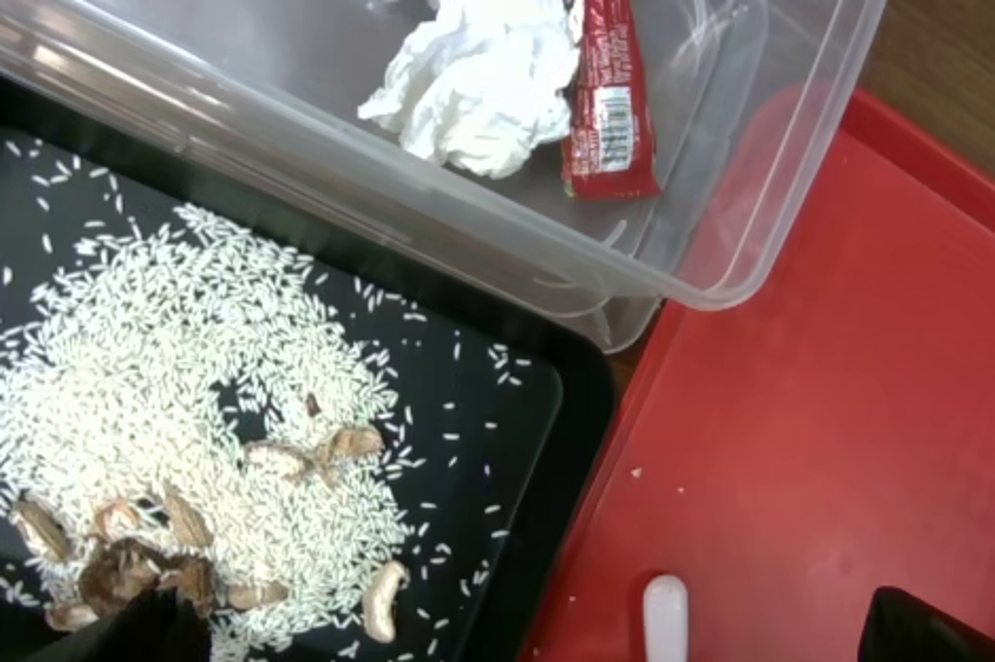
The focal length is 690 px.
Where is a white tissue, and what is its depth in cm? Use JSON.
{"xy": [471, 102], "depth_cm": 26.1}
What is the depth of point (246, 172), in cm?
26.8
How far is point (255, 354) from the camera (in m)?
0.271
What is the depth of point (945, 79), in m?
0.355
